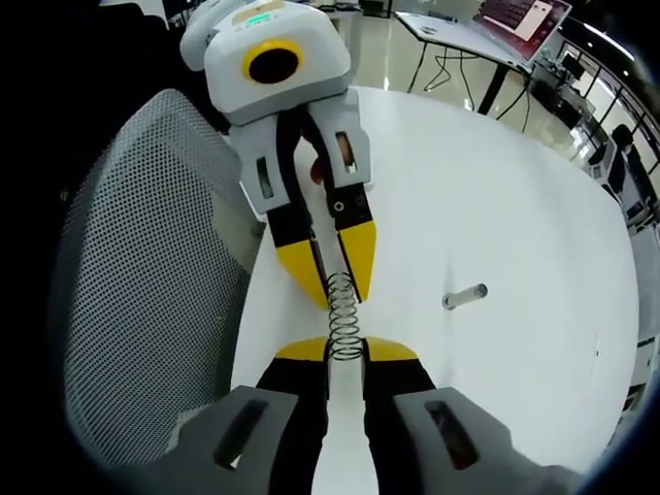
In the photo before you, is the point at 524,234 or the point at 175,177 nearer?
the point at 175,177

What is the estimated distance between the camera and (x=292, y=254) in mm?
124

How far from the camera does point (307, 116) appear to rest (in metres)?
0.117

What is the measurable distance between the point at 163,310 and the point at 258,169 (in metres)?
0.149

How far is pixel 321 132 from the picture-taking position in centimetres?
11.5

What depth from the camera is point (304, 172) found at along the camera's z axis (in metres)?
0.259

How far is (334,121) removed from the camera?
114 millimetres

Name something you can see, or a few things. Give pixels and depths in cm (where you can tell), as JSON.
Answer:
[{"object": "spring", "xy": [343, 314]}, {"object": "bare metal pin", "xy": [463, 298], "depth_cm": 15.9}]

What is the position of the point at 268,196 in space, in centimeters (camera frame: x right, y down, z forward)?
(-4.0, -2.8, 12.1)

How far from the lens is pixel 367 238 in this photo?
12.2 centimetres

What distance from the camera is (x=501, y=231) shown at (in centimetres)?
22.4

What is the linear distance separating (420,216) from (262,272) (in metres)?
0.180

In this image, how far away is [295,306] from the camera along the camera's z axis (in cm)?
19.5

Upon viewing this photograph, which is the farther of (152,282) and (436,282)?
(436,282)

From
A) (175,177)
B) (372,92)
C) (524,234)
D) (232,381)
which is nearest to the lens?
(175,177)

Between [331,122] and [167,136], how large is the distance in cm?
13.7

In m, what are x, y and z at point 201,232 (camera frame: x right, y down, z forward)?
(-0.129, -0.011, 0.179)

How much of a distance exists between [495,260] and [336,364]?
20.9 centimetres
